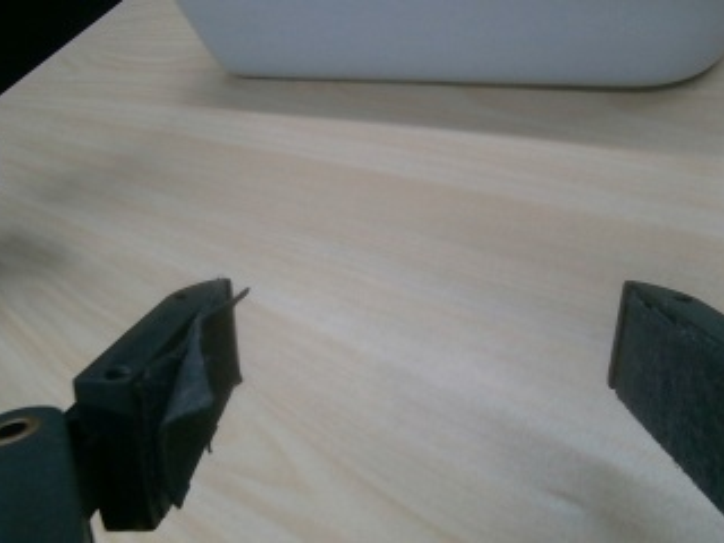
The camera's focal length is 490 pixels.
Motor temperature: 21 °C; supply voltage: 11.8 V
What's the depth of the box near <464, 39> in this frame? 22.5 cm
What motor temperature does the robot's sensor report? The motor temperature is 21 °C.
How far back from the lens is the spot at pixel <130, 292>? 23.9 cm
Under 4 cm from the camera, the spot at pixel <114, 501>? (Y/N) N
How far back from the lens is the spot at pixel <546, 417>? 14.4 cm
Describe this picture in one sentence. Two dark gripper fingers reach over a pale wooden surface, with the lower part of a smooth, light grey or white object with rounded corners at the top.
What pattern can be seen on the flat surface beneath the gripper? Wood grain
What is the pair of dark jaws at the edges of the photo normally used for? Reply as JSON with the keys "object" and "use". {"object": "gripper jaws", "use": "grasping and holding objects"}
